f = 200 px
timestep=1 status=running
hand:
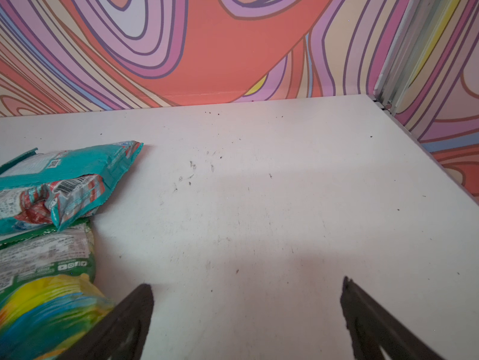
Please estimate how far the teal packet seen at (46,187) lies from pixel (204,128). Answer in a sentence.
distance from the teal packet seen at (46,187) to pixel (204,128) is roughly 0.197 m

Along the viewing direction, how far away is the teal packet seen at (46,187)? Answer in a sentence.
The teal packet seen at (46,187) has a depth from the camera of 0.186 m.

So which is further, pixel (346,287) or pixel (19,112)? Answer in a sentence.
From the camera's viewpoint, the farther of pixel (346,287) and pixel (19,112) is pixel (19,112).

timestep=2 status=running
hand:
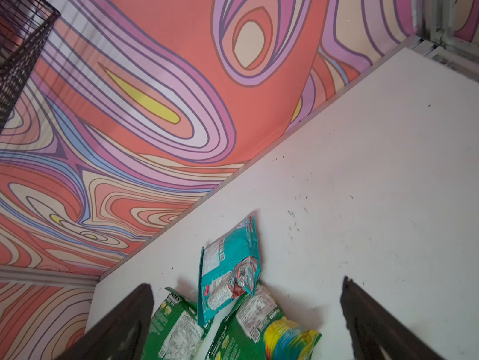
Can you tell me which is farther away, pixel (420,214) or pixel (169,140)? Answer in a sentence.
Of pixel (420,214) and pixel (169,140), the one farther from the camera is pixel (169,140).

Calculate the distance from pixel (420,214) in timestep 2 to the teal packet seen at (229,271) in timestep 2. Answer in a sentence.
Pixel (420,214) in timestep 2 and the teal packet seen at (229,271) in timestep 2 sit about 0.289 m from each other.

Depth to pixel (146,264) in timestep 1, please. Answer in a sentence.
Looking through the camera, pixel (146,264) in timestep 1 is about 0.180 m away.

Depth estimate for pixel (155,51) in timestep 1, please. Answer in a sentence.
Relative to the camera, pixel (155,51) in timestep 1 sits at a depth of 0.350 m.

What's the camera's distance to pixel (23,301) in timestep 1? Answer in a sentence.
Pixel (23,301) in timestep 1 sits 0.123 m from the camera.

